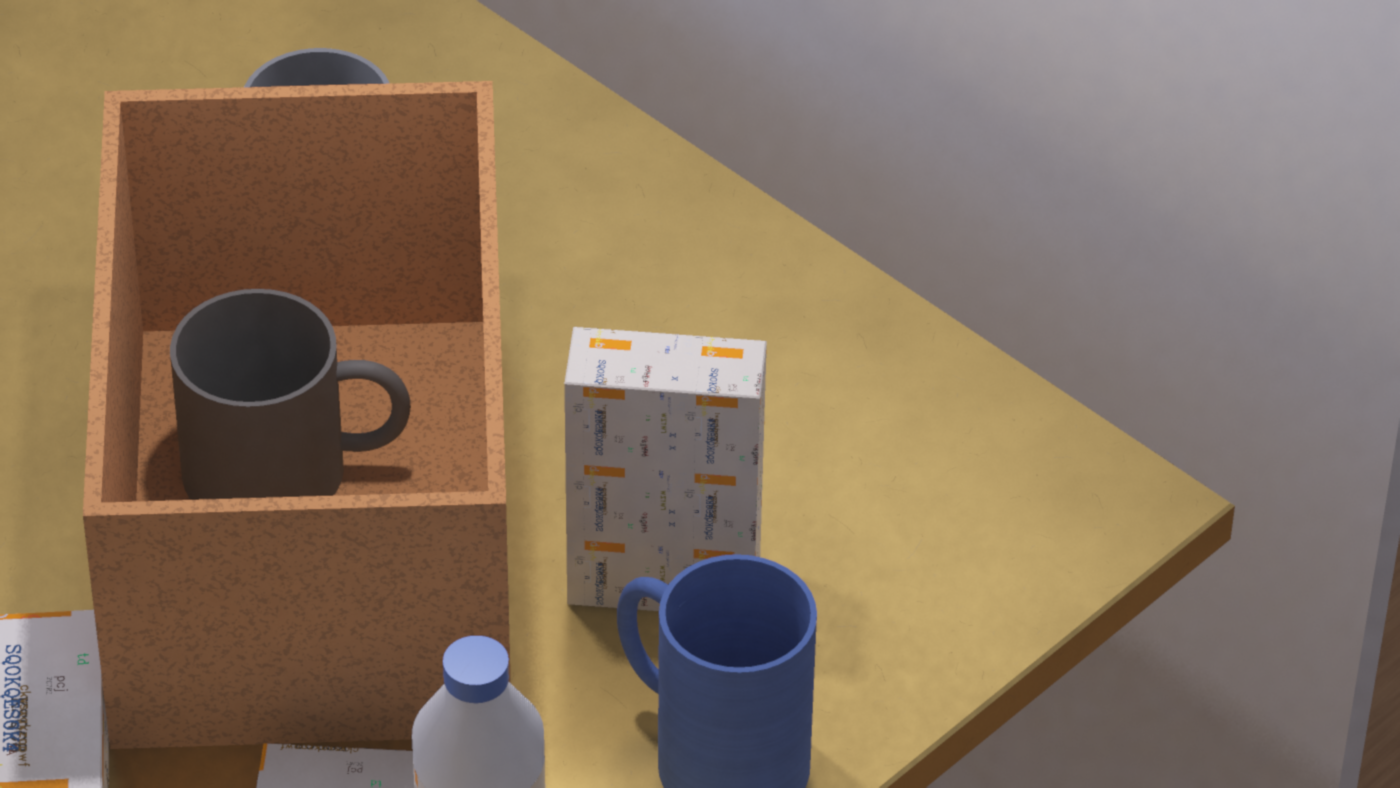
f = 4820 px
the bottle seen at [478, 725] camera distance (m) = 2.2
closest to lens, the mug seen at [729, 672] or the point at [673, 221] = mug seen at [729, 672]
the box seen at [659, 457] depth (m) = 2.4
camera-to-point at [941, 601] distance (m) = 2.5
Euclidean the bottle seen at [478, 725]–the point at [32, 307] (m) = 0.5
